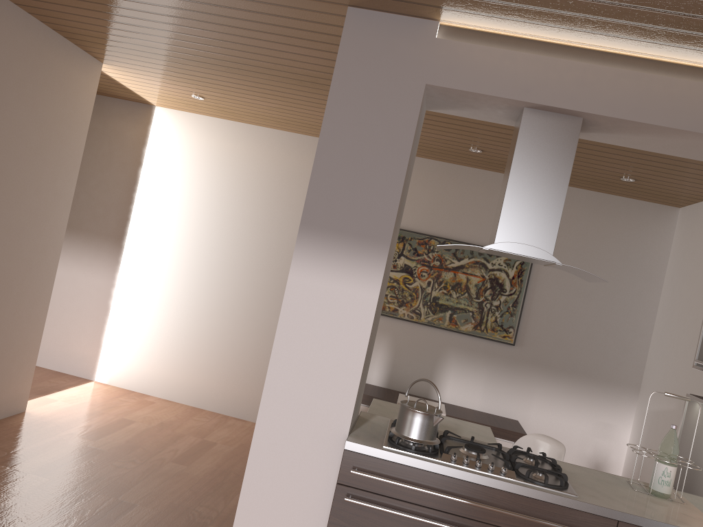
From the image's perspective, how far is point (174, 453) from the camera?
174 inches

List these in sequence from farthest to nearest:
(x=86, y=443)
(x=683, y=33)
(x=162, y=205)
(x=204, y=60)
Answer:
(x=162, y=205)
(x=86, y=443)
(x=204, y=60)
(x=683, y=33)

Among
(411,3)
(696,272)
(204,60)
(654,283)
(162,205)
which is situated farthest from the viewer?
(162,205)

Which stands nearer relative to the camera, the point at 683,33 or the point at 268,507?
the point at 683,33

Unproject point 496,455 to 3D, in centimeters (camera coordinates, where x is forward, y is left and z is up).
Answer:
(260, -62, -82)

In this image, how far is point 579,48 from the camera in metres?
2.53

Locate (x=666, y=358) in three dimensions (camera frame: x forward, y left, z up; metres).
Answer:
(4.81, -2.49, -0.75)

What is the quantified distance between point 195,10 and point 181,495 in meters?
2.81

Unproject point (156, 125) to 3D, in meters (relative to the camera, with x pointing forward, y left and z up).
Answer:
(5.83, 1.87, 1.32)

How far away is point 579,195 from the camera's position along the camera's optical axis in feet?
17.5

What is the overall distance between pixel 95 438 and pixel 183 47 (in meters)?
2.78

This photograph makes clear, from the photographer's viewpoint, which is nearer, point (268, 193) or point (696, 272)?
point (696, 272)

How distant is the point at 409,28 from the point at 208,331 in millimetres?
3861

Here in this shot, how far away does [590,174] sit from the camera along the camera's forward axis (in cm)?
473

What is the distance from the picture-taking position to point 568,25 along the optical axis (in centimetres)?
236

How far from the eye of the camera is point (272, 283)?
18.5ft

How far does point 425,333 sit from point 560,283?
1258mm

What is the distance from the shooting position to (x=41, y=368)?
230 inches

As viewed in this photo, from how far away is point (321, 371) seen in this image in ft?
8.51

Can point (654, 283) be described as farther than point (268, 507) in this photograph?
Yes

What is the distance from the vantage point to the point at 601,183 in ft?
16.3

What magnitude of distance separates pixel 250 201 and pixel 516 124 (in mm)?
3385

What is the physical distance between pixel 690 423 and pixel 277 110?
3.62 metres
